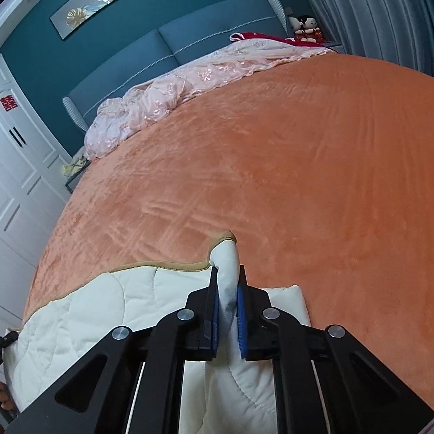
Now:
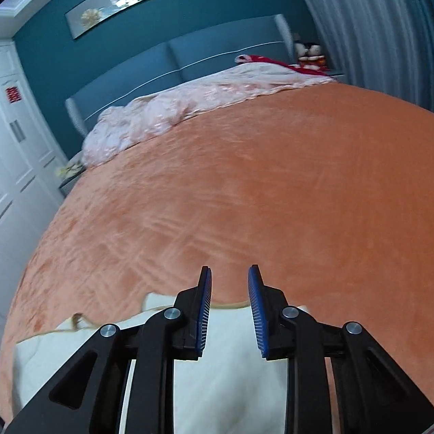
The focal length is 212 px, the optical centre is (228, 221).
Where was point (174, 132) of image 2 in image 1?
[173, 116]
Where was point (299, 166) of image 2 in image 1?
[298, 137]
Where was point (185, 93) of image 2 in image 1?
[181, 77]
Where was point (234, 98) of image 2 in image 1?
[231, 77]
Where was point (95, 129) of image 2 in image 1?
[94, 123]
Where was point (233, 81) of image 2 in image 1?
[229, 60]
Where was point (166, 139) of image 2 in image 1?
[165, 123]
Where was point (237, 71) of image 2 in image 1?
[232, 49]
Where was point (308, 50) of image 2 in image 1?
[303, 23]
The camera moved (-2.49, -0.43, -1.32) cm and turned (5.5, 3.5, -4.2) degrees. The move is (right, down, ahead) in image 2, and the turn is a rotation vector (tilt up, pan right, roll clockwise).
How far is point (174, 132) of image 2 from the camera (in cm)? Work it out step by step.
In image 1: (173, 116)
Lens distortion: too large to triangulate
Estimated depth: about 100.0 cm
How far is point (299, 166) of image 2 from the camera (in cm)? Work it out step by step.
In image 1: (298, 137)
Lens distortion: too large to triangulate
Estimated depth: about 41.6 cm
